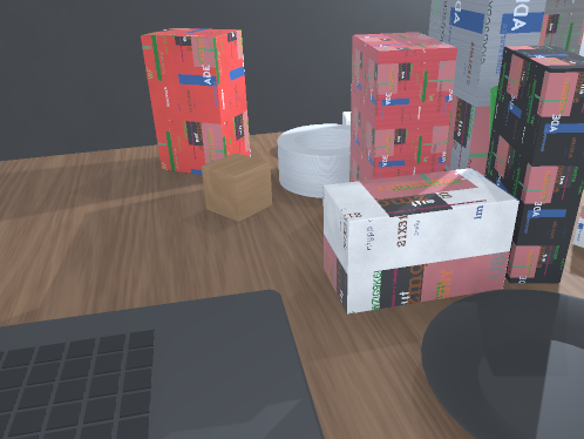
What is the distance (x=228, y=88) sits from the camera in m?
0.591

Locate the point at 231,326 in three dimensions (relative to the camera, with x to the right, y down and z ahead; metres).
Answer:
(-0.041, 0.073, 0.351)

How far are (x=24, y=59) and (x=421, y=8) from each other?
0.665 meters

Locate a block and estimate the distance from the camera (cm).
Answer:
(237,186), 50.0 cm

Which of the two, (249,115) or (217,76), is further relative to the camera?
(249,115)

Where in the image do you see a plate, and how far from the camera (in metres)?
(558,387), 0.302 metres

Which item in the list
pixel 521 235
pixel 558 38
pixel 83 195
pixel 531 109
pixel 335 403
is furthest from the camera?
pixel 558 38

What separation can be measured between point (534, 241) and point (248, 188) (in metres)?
0.262

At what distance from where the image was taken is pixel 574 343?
1.098 ft

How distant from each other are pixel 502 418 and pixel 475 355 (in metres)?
0.050

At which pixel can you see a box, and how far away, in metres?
(197,95), 0.585 metres

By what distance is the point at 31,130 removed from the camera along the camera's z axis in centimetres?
85.5

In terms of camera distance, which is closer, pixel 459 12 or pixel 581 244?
pixel 581 244

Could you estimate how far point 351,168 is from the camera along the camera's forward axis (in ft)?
1.771

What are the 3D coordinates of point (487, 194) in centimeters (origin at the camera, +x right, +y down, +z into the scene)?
(14.1, -1.8, 37.4)

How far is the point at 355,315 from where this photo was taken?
37.7 centimetres

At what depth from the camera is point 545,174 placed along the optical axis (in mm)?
363

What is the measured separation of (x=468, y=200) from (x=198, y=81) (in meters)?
0.340

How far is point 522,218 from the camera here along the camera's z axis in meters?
0.379

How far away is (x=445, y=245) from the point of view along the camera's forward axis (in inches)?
14.51
